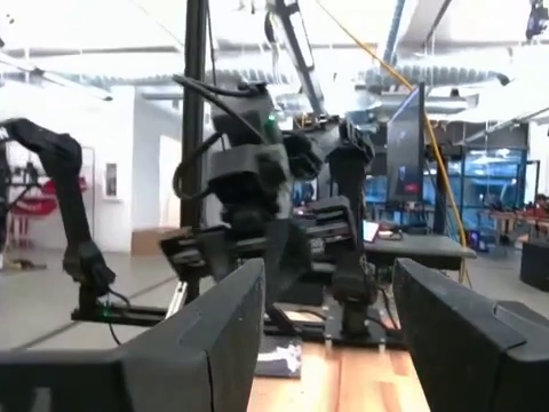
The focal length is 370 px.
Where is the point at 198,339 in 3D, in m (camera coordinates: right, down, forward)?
(-0.012, 0.022, 0.060)

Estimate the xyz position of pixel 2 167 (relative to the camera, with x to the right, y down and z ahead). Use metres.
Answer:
(-3.344, -0.473, 4.772)

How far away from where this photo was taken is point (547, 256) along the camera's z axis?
4.055 m

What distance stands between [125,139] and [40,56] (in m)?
1.435

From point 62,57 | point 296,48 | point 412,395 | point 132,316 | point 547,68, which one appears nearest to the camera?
point 412,395

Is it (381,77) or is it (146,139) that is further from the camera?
(146,139)

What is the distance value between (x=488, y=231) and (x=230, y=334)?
605.1cm

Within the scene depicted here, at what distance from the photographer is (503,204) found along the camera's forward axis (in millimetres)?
5121

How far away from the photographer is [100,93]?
534.6cm

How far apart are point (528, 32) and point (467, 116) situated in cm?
137.1

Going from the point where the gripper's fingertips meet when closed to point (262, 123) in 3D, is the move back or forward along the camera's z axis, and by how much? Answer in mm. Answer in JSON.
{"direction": "forward", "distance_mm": 267}

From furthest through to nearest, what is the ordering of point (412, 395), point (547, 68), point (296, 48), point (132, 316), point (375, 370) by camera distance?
point (547, 68)
point (296, 48)
point (132, 316)
point (375, 370)
point (412, 395)

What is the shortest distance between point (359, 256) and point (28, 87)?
5940 mm

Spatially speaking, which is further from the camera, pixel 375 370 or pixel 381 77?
pixel 381 77

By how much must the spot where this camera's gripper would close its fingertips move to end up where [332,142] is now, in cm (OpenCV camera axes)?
(7.7, -12.3, 49.2)

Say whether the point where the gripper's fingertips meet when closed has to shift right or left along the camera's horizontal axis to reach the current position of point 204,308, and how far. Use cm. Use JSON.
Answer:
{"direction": "left", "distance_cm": 3.1}

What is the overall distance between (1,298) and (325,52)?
4304 mm

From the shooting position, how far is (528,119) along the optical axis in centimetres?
496.0

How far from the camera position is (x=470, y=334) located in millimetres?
65

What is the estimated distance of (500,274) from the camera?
4.836 meters

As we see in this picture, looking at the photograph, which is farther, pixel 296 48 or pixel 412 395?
pixel 296 48

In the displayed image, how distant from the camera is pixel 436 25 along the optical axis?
3984mm

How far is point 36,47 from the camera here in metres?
4.955

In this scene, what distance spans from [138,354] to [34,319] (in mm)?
3674

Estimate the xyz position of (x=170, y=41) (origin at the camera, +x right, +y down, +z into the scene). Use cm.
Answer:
(-129.4, -207.0, 476.0)

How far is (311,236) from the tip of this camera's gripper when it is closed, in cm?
24.8

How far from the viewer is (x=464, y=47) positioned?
4.287 metres
